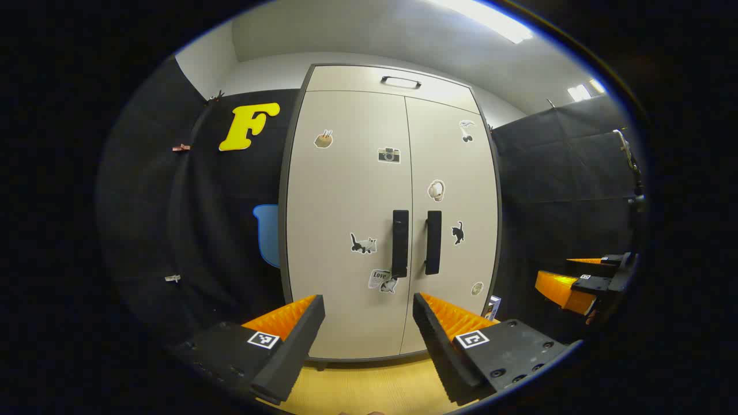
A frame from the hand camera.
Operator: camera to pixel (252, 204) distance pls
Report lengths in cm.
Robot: Close to 66.6 centimetres.
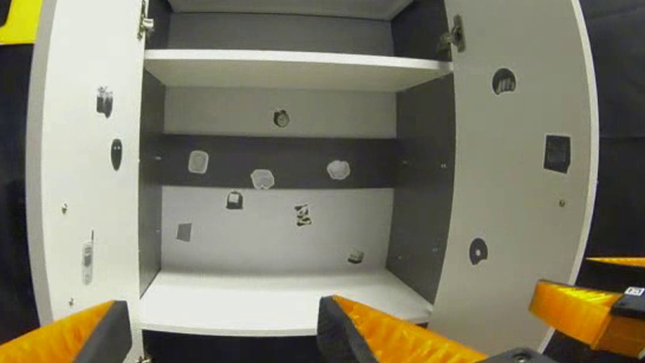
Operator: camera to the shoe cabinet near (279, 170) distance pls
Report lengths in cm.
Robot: Close to 78.3 centimetres.
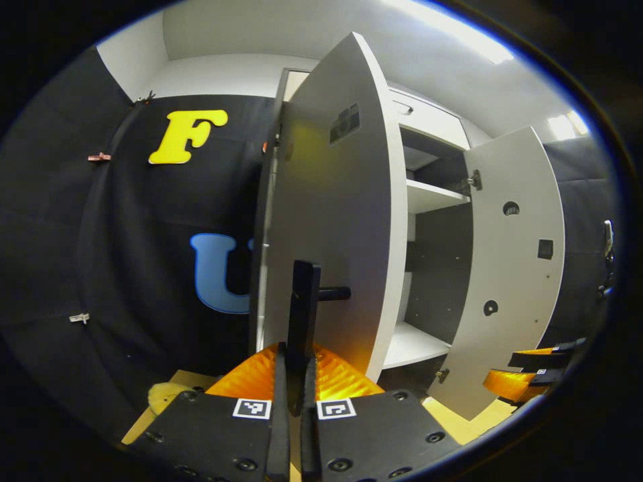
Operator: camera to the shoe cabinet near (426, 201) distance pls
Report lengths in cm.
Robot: Close to 52.3 centimetres.
